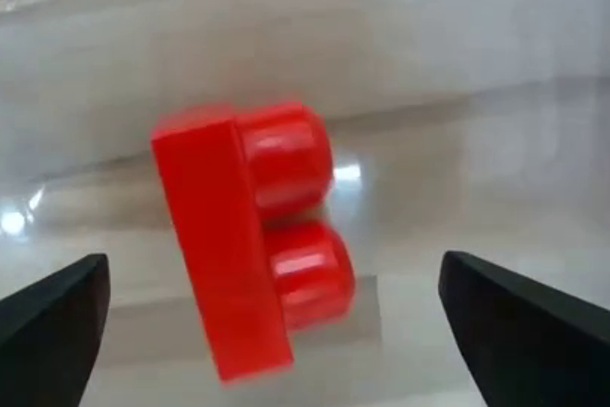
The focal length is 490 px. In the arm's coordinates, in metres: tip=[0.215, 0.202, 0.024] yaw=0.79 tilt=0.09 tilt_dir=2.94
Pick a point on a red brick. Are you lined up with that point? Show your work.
Red brick: pixel (253, 235)
Where the gripper would land: (278, 269)
Gap right in the picture: about -0.006 m
Gap up in the picture: about 0.010 m
Picture right, in the arm's axes = (cos(yaw), sin(yaw)) = (cos(0.79), sin(0.79)) = (0.704, 0.710)
Picture up, in the arm's axes = (-sin(yaw), cos(yaw)) = (-0.710, 0.704)
Move = gap right * picture right + gap up * picture up = -0.006 * (0.704, 0.710) + 0.010 * (-0.710, 0.704) = (-0.011, 0.003) m
Target = tip + move = (0.215, 0.202) + (-0.011, 0.003) = (0.204, 0.205) m
Length of the move = sqrt((-0.011)^2 + 0.003^2) = 0.011 m
Lined up (within 0.02 m)? 0.011 < 0.02, so yes
